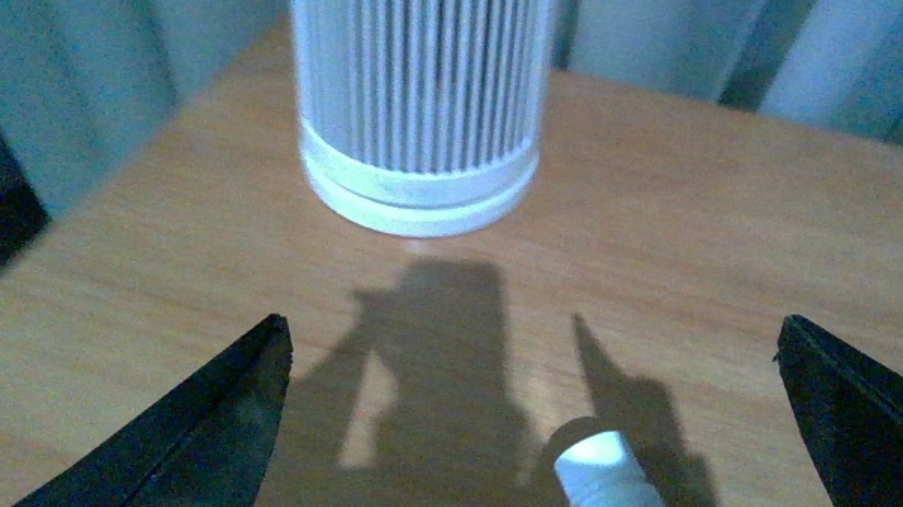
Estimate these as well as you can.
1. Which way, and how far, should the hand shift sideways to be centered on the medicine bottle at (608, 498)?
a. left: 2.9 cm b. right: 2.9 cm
b
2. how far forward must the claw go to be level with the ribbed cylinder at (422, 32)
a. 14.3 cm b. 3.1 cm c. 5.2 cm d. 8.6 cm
a
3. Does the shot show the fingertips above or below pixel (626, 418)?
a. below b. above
b
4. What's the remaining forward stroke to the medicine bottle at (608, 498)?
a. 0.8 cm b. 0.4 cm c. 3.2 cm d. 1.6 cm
c
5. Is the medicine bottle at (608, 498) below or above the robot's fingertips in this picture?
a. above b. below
b
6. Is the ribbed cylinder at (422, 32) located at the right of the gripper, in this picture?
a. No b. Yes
a
